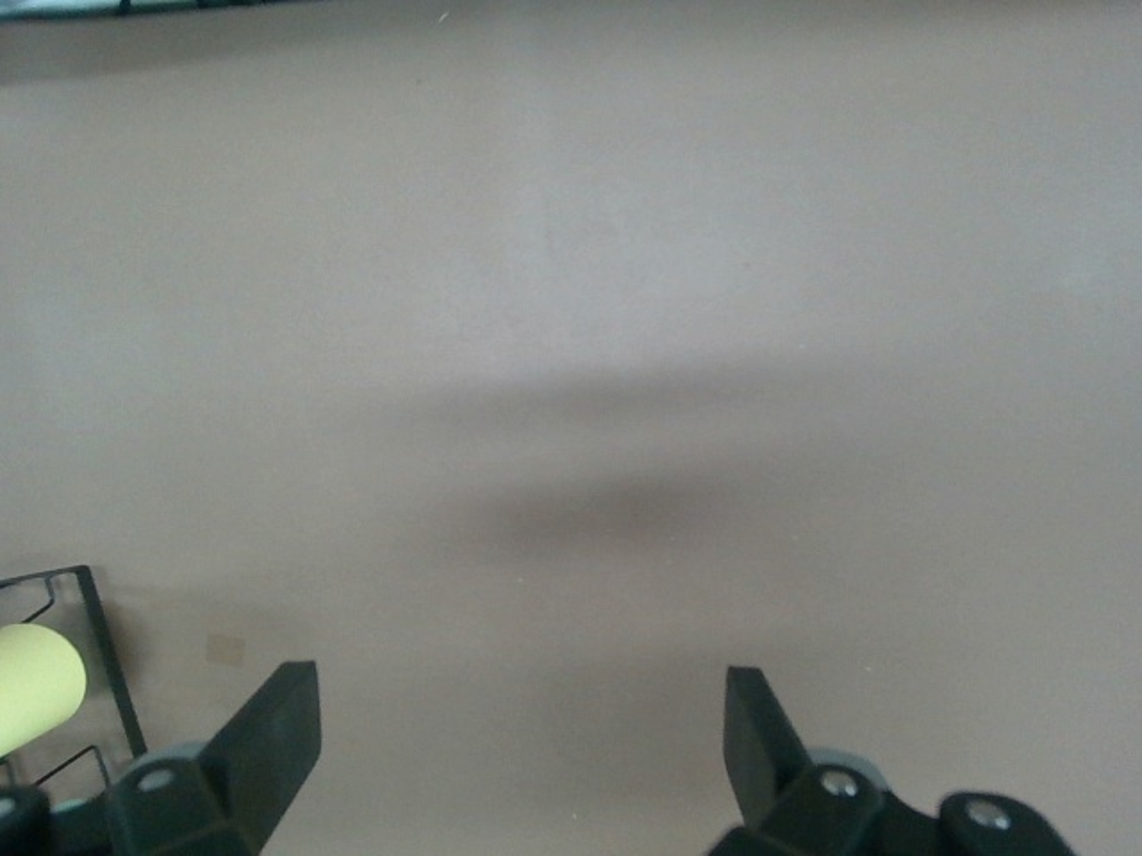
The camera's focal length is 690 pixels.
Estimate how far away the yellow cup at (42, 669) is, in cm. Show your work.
Real size ~ 6.8 cm
Endpoints: (42, 626), (42, 733)
Size in pixels = 733 - 626 = 107 px
Distance = focal length * real size / size in pixels = 690 * 6.8 / 107 = 43.9 cm
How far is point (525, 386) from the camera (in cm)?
49.6
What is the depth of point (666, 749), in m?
0.53
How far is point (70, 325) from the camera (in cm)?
49.8
